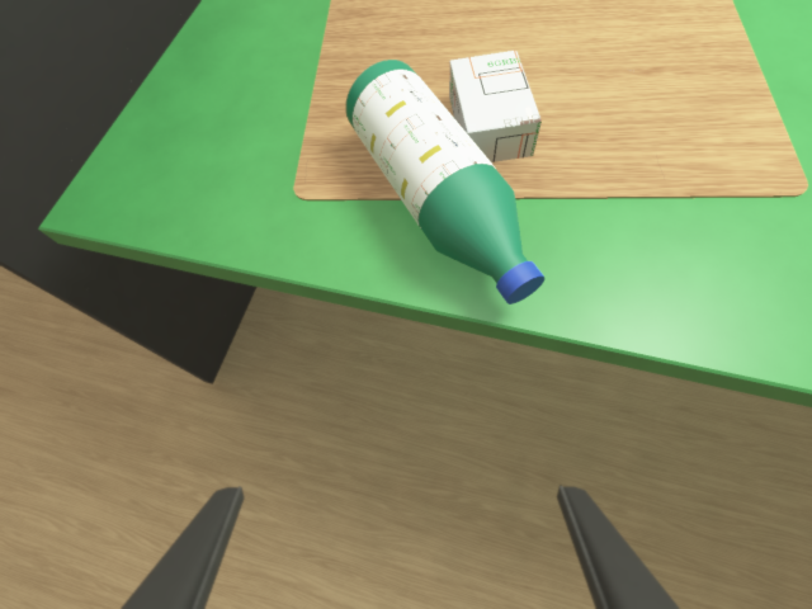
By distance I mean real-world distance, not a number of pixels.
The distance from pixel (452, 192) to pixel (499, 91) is 0.136 m.
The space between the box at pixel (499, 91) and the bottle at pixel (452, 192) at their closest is 0.004 m.
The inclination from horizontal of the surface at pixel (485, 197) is 28°.
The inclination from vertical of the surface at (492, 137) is 0°.
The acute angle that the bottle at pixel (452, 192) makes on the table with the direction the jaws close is 62°.
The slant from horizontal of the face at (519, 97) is 0°.
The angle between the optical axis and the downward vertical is 26°.
